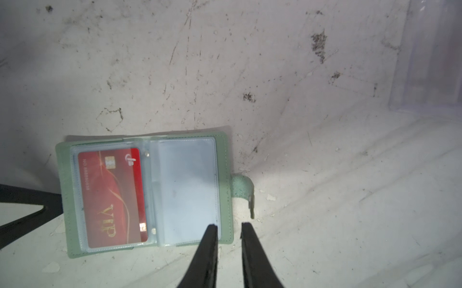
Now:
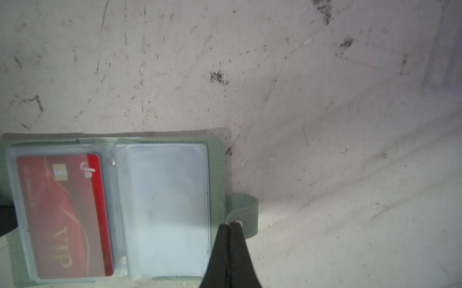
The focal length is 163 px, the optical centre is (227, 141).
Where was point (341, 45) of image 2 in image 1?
[332, 77]
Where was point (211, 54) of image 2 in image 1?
[244, 81]
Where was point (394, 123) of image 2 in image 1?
[371, 130]
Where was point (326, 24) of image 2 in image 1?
[321, 63]
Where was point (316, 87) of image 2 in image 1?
[316, 104]
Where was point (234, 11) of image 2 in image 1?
[260, 54]
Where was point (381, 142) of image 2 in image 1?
[363, 144]
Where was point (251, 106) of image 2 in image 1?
[271, 117]
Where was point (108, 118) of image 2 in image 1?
[169, 124]
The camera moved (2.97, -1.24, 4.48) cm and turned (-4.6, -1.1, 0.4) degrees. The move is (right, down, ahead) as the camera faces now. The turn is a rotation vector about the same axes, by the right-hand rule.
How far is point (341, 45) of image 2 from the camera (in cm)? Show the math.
In image 1: (332, 77)
Lens distortion: small, but non-square pixels can throw off triangulation
Estimated depth ≈ 11.0 cm
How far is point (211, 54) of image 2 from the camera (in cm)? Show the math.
In image 1: (244, 81)
Lens distortion: small, but non-square pixels can throw off triangulation
Estimated depth ≈ 11.0 cm
